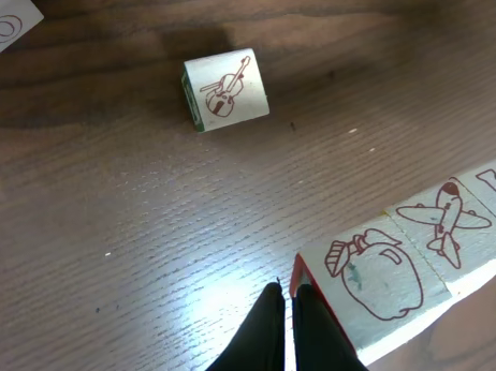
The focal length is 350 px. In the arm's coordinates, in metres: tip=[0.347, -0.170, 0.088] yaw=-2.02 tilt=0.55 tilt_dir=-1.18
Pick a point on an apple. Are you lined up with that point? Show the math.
Apple: pixel (384, 280)
Spot straight below the gripper: (219, 232)
Gap right in the picture ≈ 0.020 m
Gap up in the picture ≈ 0.009 m (measured parallel to the ground, though from here the point appears below the landing spot)
Picture right, in the arm's axes = (cos(yaw), sin(yaw)) = (cos(-2.02), sin(-2.02)) = (-0.434, -0.901)
Picture up, in the arm's axes = (-sin(yaw), cos(yaw)) = (0.901, -0.434)
Move = gap right * picture right + gap up * picture up = 0.020 * (-0.434, -0.901) + 0.009 * (0.901, -0.434) = (-0.001, -0.022) m
Target = tip + move = (0.347, -0.170) + (-0.001, -0.022) = (0.346, -0.192) m
Length of the move = sqrt((-0.001)^2 + (-0.022)^2) = 0.022 m
Lined up (within 0.02 m)? 0.022 >= 0.02, so no
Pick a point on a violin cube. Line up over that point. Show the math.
Violin cube: pixel (225, 89)
Spot straight below the gripper: (219, 232)
Gap right in the picture ≈ -0.004 m
Gap up in the picture ≈ 0.068 m
Picture right, in the arm's axes = (cos(yaw), sin(yaw)) = (cos(-2.02), sin(-2.02)) = (-0.434, -0.901)
Picture up, in the arm's axes = (-sin(yaw), cos(yaw)) = (0.901, -0.434)
Move = gap right * picture right + gap up * picture up = -0.004 * (-0.434, -0.901) + 0.068 * (0.901, -0.434) = (0.063, -0.026) m
Target = tip + move = (0.347, -0.170) + (0.063, -0.026) = (0.410, -0.196) m
Length of the move = sqrt(0.063^2 + (-0.026)^2) = 0.068 m
Lined up already (within 0.02 m)? 0.068 >= 0.02, so no
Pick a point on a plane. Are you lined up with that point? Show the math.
Plane: pixel (443, 223)
Spot straight below the gripper: (219, 232)
Gap right in the picture ≈ 0.043 m
Gap up in the picture ≈ 0.021 m
Picture right, in the arm's axes = (cos(yaw), sin(yaw)) = (cos(-2.02), sin(-2.02)) = (-0.434, -0.901)
Picture up, in the arm's axes = (-sin(yaw), cos(yaw)) = (0.901, -0.434)
Move = gap right * picture right + gap up * picture up = 0.043 * (-0.434, -0.901) + 0.021 * (0.901, -0.434) = (0.000, -0.048) m
Target = tip + move = (0.347, -0.170) + (0.000, -0.048) = (0.347, -0.218) m
Length of the move = sqrt(0.000^2 + (-0.048)^2) = 0.048 m
Lined up (within 0.02 m)? 0.048 >= 0.02, so no
